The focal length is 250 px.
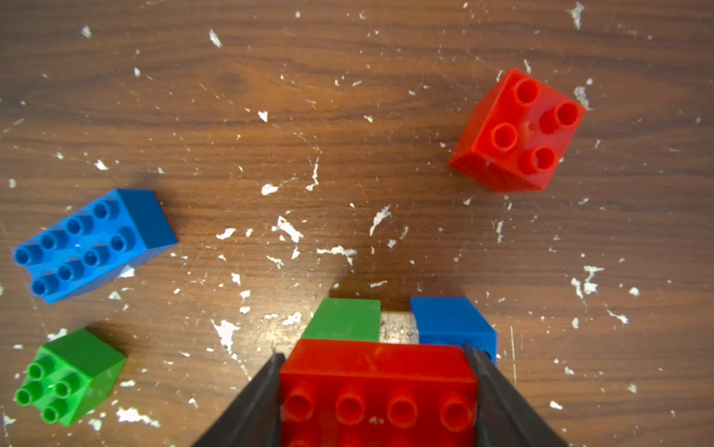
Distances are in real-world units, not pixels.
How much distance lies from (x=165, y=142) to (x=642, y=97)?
249 mm

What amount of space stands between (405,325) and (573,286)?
0.298 ft

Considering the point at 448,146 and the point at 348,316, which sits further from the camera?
the point at 448,146

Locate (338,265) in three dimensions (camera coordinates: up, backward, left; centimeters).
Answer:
(-2.1, -13.8, 1.6)

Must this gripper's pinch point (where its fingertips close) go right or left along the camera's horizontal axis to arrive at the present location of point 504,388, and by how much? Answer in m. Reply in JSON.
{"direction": "right", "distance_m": 0.039}

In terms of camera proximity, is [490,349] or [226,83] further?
[226,83]

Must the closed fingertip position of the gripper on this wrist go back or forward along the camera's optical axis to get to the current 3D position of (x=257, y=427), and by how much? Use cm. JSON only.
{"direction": "back", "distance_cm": 2.8}

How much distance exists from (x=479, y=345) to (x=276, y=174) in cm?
12.3

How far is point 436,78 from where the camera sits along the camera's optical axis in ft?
0.420

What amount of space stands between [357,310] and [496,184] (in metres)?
0.084

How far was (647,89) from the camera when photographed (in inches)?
4.85

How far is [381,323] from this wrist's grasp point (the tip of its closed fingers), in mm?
44

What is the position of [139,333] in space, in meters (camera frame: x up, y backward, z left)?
(-0.059, -0.148, 0.136)

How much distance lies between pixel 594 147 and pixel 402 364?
13.8 cm

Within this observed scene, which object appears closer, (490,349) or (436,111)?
(490,349)

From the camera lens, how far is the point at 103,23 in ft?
0.439

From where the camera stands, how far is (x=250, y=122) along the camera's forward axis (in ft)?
0.441

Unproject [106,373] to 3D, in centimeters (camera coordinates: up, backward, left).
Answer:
(-7.6, -13.9, 14.6)

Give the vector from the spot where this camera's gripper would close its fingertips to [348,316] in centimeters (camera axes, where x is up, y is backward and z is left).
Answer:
(1.3, -1.5, 0.9)

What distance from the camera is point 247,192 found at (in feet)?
0.451

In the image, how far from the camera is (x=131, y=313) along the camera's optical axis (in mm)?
147

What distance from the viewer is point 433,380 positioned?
0.237ft

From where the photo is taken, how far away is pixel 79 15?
0.134m

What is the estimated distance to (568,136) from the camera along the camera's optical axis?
0.091 m

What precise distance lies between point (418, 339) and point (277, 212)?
93mm
